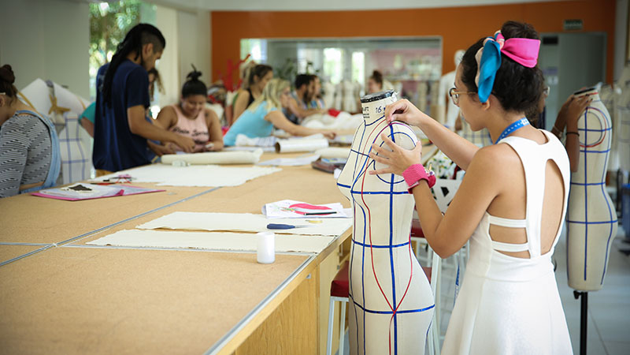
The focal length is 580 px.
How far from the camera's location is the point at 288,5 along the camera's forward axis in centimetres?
1131

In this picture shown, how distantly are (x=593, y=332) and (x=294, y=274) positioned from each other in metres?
2.66

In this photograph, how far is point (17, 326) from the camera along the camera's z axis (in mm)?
1176

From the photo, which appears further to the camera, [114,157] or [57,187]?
[114,157]

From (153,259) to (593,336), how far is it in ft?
9.18

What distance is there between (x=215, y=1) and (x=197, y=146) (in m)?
7.93

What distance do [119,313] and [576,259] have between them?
7.98 feet

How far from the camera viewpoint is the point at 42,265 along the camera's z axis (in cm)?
162

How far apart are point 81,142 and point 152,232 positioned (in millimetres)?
3357

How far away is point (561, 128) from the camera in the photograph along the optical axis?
2986 mm

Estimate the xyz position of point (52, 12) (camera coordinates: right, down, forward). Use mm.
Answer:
(-3511, -2205, 7770)

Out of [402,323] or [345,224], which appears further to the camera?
[345,224]

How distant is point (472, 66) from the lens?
149 centimetres

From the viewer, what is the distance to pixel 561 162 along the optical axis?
1469 mm

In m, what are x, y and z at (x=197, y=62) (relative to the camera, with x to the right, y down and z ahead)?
(-2.32, -2.26, 11.45)

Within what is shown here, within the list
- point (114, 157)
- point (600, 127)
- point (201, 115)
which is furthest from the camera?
point (201, 115)

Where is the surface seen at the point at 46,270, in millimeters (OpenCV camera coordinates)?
(-728, 251, 1574)

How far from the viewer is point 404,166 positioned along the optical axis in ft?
5.30

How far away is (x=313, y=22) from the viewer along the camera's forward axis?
11297 mm

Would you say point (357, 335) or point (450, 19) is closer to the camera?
point (357, 335)

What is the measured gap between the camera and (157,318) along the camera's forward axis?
1220 millimetres

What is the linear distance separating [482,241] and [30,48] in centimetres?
741

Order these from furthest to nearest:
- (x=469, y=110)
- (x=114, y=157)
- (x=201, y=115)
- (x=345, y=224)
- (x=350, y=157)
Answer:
(x=201, y=115)
(x=114, y=157)
(x=345, y=224)
(x=350, y=157)
(x=469, y=110)
